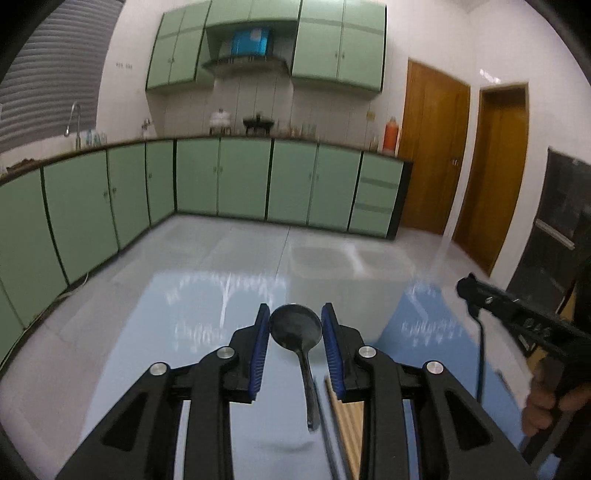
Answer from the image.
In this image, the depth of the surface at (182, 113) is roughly 2.03 m.
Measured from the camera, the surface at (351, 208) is 1.89 m away.
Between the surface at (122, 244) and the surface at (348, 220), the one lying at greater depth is the surface at (348, 220).
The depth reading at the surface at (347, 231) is 1.99 m.
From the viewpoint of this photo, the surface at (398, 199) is 1.81 m away.
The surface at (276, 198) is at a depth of 1.91 m.
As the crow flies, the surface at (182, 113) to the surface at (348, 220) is 2.21 m.
